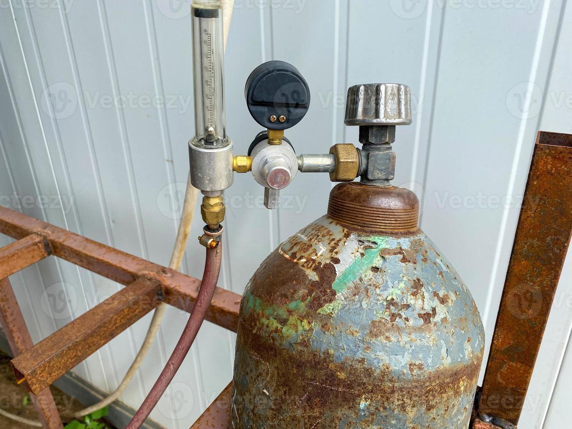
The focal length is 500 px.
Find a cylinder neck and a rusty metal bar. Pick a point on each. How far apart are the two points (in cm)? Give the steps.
Cylinder neck: pixel (374, 208), depth ~ 42.8 cm
Rusty metal bar: pixel (85, 335), depth ~ 54.9 cm
Offset in the image plane ~ 32.9 cm
Depth offset = 54.9 - 42.8 = 12.1 cm
Straight-line distance = sqrt(offset in the image plane**2 + depth offset**2) = sqrt(32.9**2 + 12.1**2) = 35.1 cm
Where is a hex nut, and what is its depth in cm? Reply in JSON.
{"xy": [345, 162], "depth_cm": 43.9}
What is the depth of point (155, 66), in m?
0.719
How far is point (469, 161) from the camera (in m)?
0.563
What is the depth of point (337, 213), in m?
0.446
